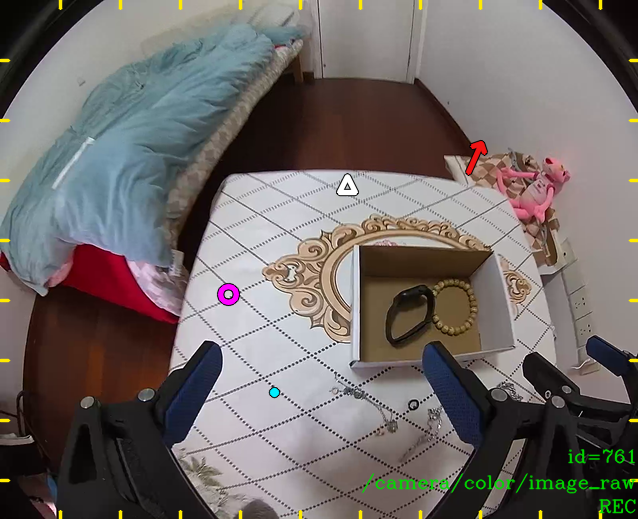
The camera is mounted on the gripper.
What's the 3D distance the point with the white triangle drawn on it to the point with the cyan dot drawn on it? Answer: I get 33.4 centimetres.
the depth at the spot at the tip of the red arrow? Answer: Close to 96.6 centimetres.
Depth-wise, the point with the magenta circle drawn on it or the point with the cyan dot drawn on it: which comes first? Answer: The point with the cyan dot drawn on it is closer.
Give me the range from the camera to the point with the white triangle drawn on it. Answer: Somewhere near 39.6 centimetres.
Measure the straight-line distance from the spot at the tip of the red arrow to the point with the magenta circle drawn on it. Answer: Looks like 138.3 centimetres.
